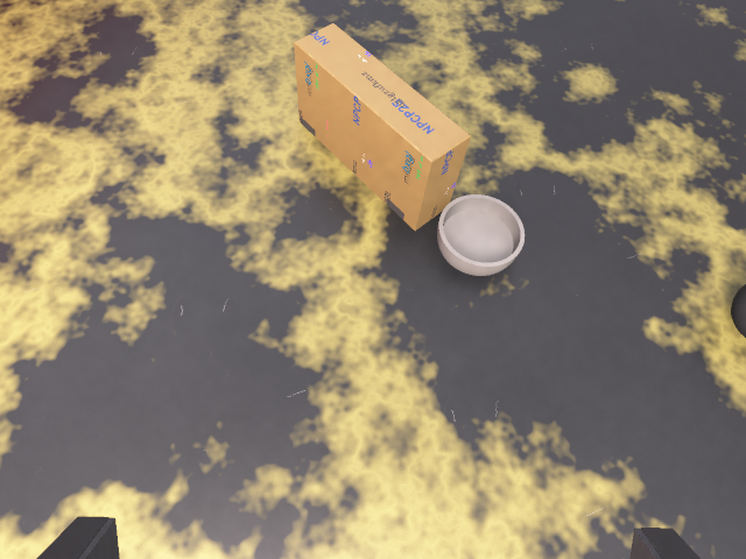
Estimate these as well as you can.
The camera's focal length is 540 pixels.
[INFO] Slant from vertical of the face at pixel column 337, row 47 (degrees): 90°
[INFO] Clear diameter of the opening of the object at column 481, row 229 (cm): 4.8 cm
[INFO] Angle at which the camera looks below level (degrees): 61°
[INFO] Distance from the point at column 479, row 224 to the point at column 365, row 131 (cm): 9.5 cm
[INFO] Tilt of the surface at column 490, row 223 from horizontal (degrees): 0°
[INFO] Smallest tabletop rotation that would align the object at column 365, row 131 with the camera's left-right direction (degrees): 48°
